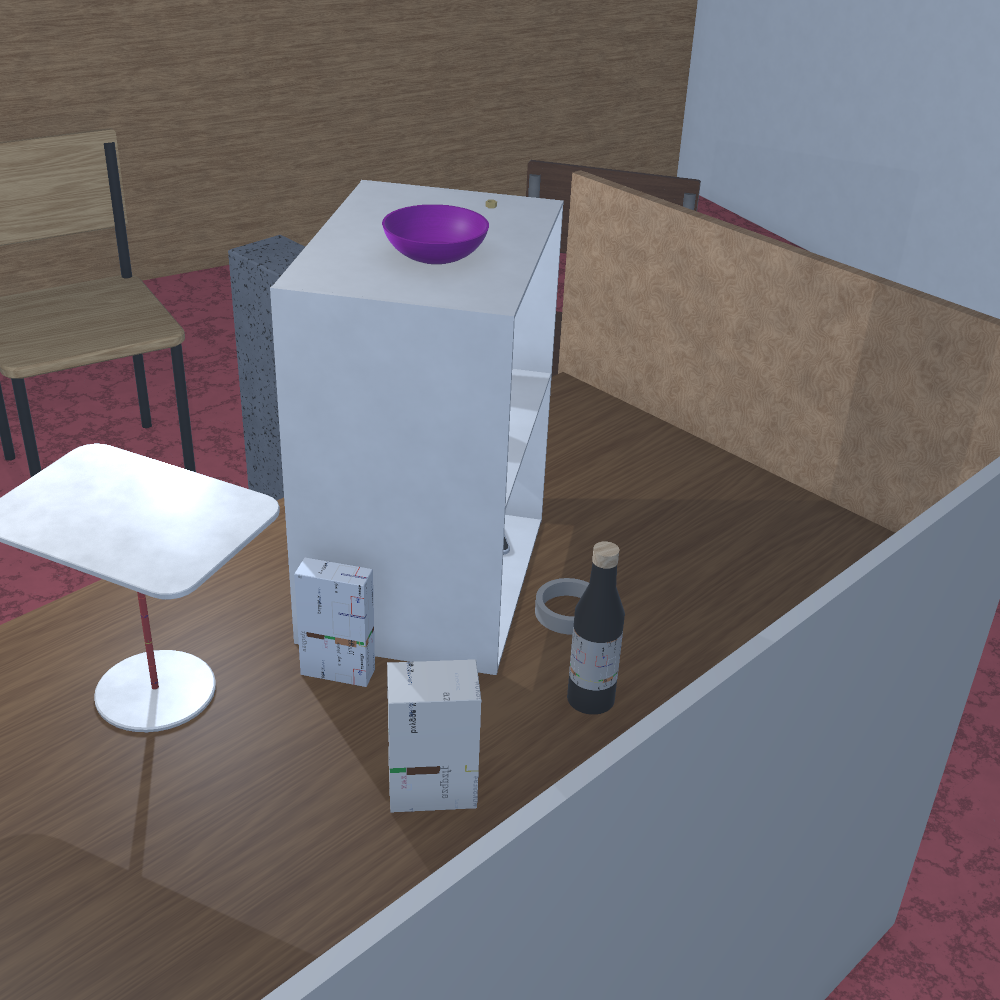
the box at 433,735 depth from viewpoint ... 1.36 metres
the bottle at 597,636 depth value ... 1.49 metres
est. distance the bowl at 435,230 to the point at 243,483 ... 2.00 metres
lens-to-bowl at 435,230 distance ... 1.50 metres
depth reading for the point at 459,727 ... 1.35 metres
